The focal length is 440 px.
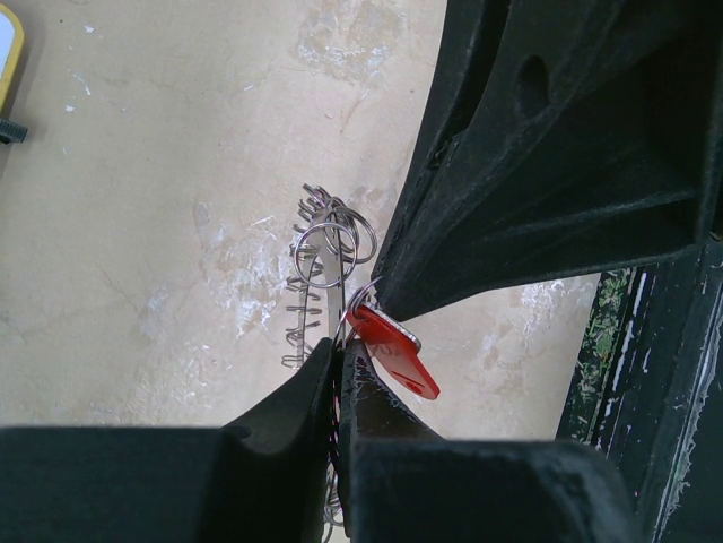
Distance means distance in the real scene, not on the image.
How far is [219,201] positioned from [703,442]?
43.2cm

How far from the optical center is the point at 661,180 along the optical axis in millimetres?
88

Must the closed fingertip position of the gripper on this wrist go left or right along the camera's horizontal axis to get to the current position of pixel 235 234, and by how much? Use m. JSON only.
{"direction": "left", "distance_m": 0.101}

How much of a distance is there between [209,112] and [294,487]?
38.2 cm

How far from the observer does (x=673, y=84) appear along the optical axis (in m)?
0.071

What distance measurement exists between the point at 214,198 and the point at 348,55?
0.541ft

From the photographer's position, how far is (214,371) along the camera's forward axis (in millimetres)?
362

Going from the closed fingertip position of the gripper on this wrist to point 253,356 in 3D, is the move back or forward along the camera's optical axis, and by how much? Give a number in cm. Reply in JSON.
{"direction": "forward", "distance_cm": 21.3}

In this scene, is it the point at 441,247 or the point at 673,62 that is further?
the point at 441,247

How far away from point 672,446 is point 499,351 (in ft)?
0.498

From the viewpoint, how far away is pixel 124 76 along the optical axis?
375 millimetres

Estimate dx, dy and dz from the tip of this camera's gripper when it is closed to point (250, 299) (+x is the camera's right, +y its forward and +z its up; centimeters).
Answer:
(-8.8, 21.5, 0.5)

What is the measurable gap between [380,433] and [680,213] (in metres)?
0.082

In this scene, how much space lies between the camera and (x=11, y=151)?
1.233 feet

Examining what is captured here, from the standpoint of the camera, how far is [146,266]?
36.8cm

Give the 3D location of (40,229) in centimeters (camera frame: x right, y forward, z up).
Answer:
(-28.1, 37.3, 4.0)

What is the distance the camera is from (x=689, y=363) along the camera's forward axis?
1.127ft

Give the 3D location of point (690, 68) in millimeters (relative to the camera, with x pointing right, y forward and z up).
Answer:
(49, 66, 31)

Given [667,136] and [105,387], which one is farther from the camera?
[105,387]

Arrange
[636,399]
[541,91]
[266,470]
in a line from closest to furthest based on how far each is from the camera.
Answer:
[266,470] → [541,91] → [636,399]

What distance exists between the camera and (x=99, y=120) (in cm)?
37.4

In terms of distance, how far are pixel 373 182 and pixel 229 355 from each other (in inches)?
7.29

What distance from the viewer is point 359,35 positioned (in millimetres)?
369

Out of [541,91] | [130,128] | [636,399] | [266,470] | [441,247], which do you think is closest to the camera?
[266,470]

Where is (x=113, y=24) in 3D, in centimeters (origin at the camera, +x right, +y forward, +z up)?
(-22.0, 37.7, 21.8)

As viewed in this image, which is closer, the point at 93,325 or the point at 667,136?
the point at 667,136

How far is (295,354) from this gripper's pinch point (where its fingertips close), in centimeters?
22.1
